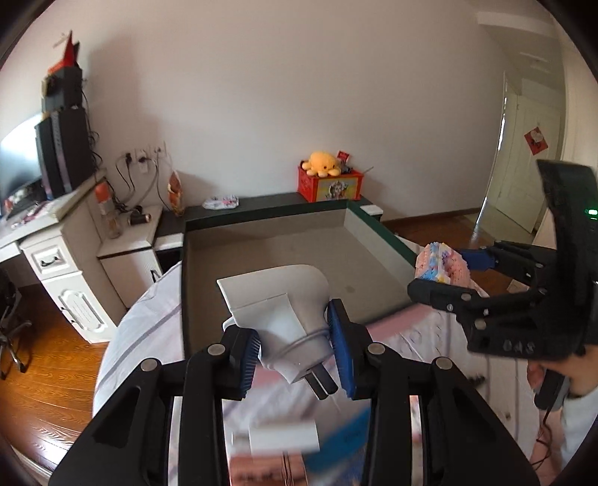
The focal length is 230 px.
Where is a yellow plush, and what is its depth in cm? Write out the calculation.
Pixel: (322, 164)
Edge pixels: (302, 164), (338, 164)
Size in the image = 338 − 302 = 36 px
True size ≈ 19.0 cm
Depth = focal length × true size / size in the image = 230 × 19.0 / 36 = 121.4 cm
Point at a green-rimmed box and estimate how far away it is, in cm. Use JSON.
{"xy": [366, 264], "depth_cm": 33.0}
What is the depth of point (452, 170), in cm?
179.1
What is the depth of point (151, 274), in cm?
89.5
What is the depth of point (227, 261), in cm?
32.1
